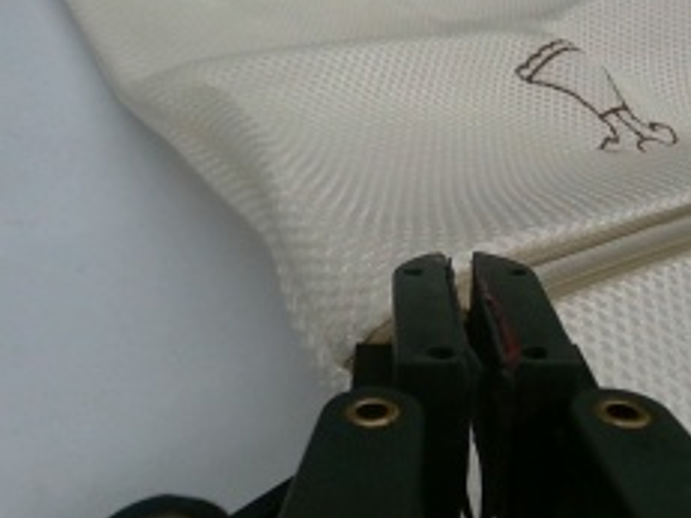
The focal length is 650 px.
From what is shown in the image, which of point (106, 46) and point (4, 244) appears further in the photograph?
point (106, 46)

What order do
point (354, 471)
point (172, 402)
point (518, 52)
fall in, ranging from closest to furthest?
point (354, 471) < point (172, 402) < point (518, 52)

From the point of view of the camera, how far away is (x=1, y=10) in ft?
1.07

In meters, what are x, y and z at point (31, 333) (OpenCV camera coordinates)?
(-0.100, 0.024, 0.216)

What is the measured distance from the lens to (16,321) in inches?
8.58

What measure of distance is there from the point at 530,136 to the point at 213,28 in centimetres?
16.8

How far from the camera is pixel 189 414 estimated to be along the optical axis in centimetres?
20.5

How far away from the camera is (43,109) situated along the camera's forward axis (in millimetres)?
285

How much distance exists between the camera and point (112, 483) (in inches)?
7.42

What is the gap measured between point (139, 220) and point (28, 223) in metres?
0.04

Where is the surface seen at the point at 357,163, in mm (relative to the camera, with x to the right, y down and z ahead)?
(5, -34, 231)

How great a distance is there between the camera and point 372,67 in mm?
269

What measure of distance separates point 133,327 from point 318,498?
0.573ft

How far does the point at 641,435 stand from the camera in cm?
6.7

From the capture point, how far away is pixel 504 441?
0.08 m

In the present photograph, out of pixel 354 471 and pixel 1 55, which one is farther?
pixel 1 55

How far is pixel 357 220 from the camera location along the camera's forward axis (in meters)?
0.20

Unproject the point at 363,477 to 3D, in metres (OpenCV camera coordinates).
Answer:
(0.002, 0.022, 0.064)

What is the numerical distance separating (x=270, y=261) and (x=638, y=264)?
0.427 ft

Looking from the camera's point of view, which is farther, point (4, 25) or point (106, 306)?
point (4, 25)

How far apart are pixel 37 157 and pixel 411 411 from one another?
0.784 feet

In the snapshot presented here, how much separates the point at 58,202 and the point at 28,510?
0.384 feet

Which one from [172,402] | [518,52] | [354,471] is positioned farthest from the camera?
[518,52]
